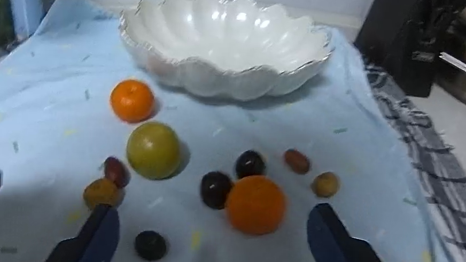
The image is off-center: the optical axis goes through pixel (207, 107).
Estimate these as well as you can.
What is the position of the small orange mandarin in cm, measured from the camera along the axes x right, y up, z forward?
(-8.2, 1.6, 32.4)
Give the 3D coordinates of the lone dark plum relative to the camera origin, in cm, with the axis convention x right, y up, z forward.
(-4.3, -8.7, 20.9)
